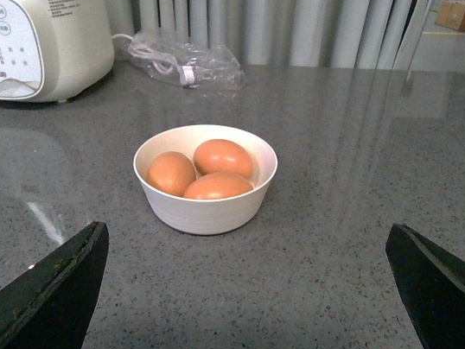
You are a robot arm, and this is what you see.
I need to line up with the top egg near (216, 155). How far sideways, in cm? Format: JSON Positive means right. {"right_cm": -0.7}
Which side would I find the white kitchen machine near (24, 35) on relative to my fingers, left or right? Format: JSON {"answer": "left"}
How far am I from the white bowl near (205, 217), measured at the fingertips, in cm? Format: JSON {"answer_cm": 15.1}
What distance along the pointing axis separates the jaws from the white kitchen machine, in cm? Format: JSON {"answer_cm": 35.4}
